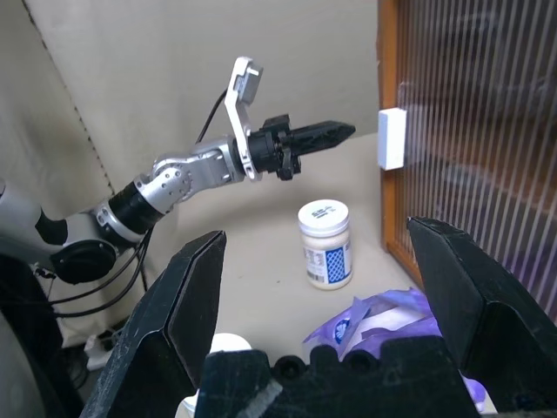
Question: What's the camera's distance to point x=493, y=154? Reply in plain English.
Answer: Roughly 0.202m from the viewpoint.

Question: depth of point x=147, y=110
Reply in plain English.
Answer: That's 0.798m.

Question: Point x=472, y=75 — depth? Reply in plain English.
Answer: It's roughly 0.204m from the lens.

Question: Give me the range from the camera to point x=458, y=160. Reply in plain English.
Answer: Roughly 0.233m.

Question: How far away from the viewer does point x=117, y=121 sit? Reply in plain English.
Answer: Close to 0.802m.

